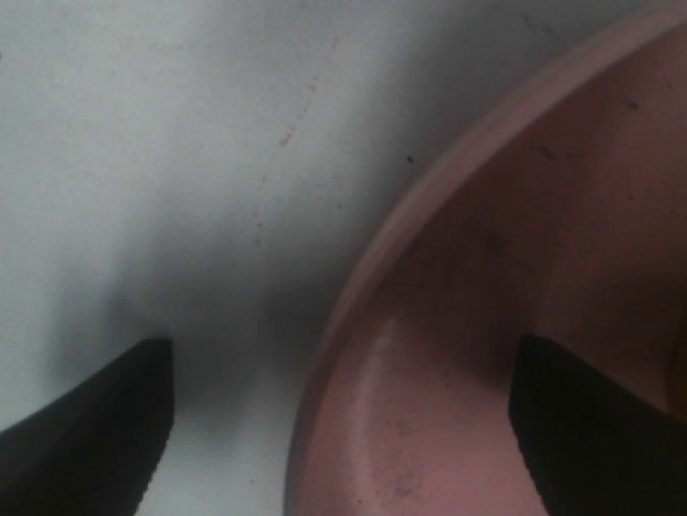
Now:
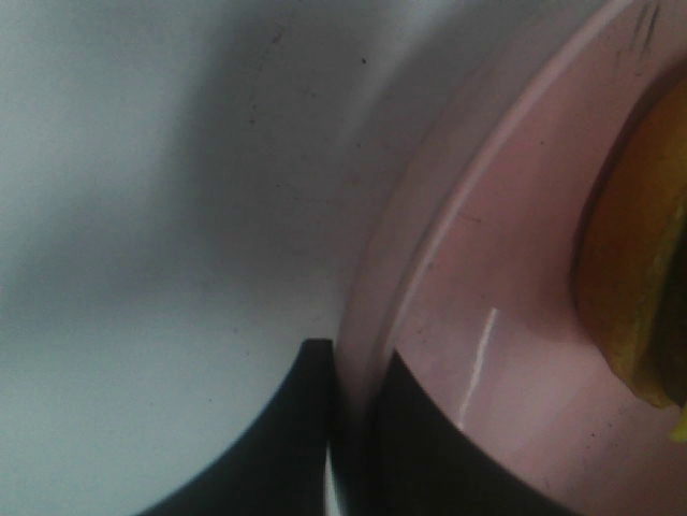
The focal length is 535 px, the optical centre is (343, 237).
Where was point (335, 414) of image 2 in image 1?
on the gripper
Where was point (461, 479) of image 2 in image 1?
on the gripper
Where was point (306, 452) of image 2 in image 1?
on the gripper
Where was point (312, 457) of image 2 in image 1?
on the gripper
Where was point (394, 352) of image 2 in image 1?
on the gripper
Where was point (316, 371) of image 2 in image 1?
on the gripper
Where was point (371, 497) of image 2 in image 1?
on the gripper
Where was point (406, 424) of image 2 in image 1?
on the gripper
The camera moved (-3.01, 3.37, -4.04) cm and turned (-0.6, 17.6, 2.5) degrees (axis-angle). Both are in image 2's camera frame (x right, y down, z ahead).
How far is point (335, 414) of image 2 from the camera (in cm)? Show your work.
Same point in image 1: it moves with the camera, so can't triangulate
Depth by eye ≈ 10.0 cm
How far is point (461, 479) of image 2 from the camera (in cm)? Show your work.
Same point in image 1: it moves with the camera, so can't triangulate
Depth by eye ≈ 6.6 cm
